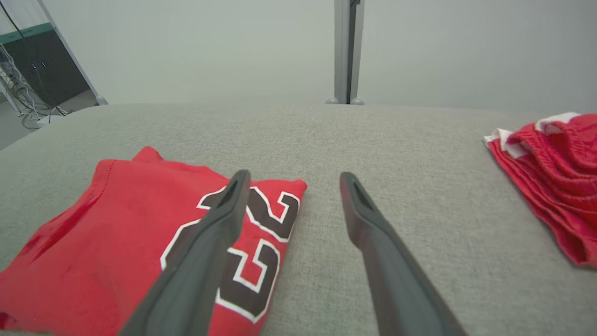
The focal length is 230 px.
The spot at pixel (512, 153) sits 21.8 cm from the camera.
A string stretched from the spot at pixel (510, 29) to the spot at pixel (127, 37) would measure 103.5 cm.
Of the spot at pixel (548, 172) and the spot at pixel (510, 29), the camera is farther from the spot at pixel (510, 29).
